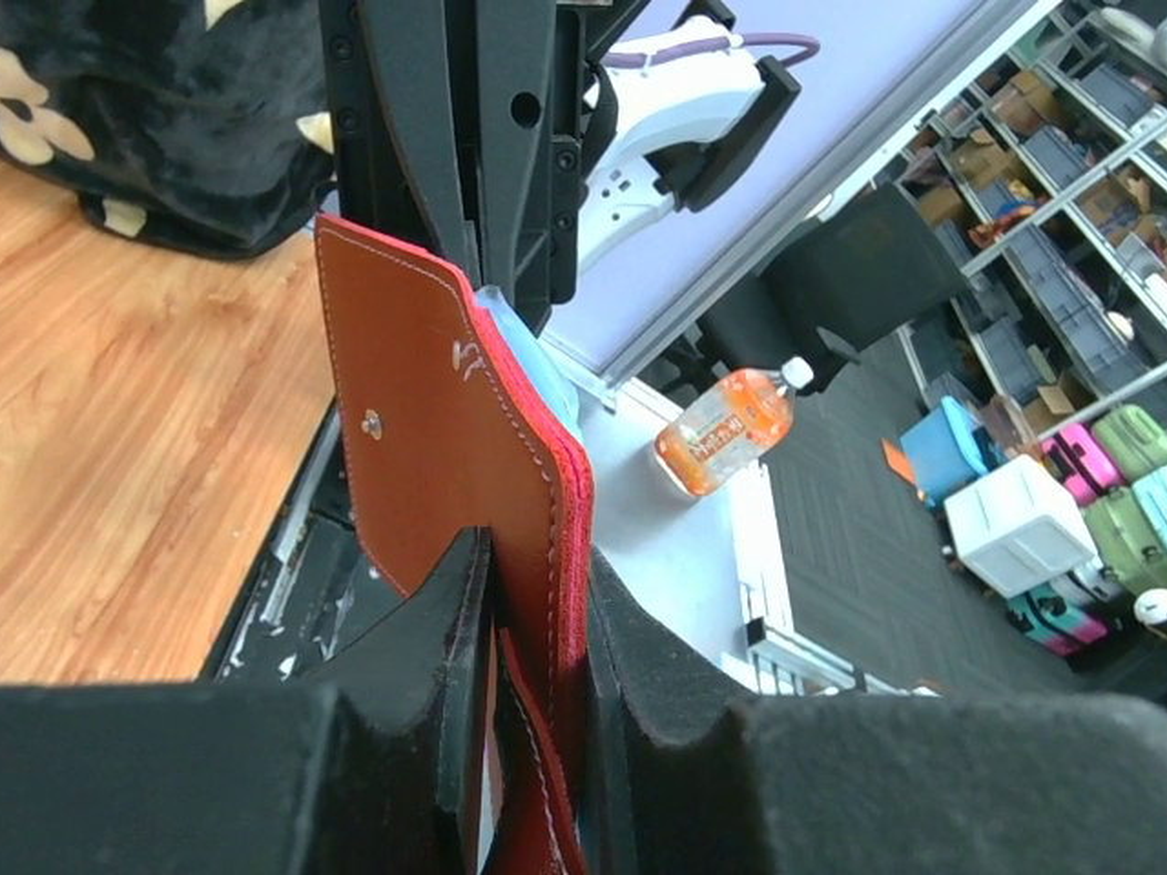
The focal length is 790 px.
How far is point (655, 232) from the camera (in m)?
0.860
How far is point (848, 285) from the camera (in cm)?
257.4
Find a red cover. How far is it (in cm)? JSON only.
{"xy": [465, 456], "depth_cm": 14.6}
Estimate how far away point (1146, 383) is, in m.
3.809
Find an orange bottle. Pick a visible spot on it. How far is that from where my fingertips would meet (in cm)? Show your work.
Where the fingertips would meet: at (537, 544), depth ≈ 14.9 cm
Orange bottle: at (728, 429), depth ≈ 89.2 cm
Ahead = object depth - fingertip depth = 89.2 - 14.9 = 74.3 cm
Right of the fingertips ≈ 21.3 cm
Down from the fingertips ≈ -3.7 cm
Straight-line distance = sqrt(ahead^2 + right^2 + down^2) = sqrt(74.3^2 + 21.3^2 + (-3.7)^2) = 77.4 cm
